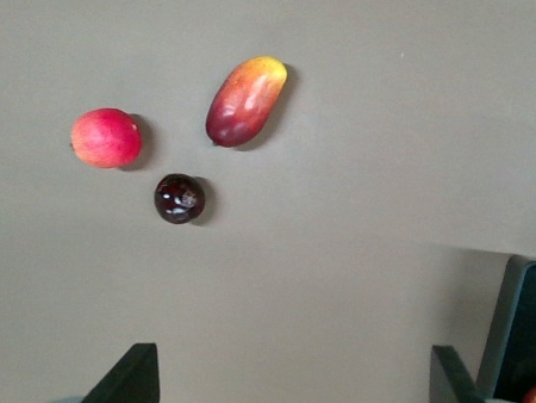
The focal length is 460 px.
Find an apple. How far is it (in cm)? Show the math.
Pixel: (106, 138)
Edge pixels: (106, 109), (106, 167)
Size in pixels = 167 - 109 = 58 px
Actual size ~ 7.1 cm
Distance = focal length * actual size / size in pixels = 460 * 7.1 / 58 = 56.3 cm
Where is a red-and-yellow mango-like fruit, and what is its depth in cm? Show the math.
Pixel: (245, 97)
Edge pixels: (222, 145), (266, 56)
Size in pixels = sqrt((266 - 222)**2 + (145 - 56)**2) = 99 px
Actual size ~ 11.5 cm
Distance = focal length * actual size / size in pixels = 460 * 11.5 / 99 = 53.4 cm
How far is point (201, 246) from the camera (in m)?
0.595
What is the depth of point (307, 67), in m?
0.561
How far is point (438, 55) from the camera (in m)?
0.531
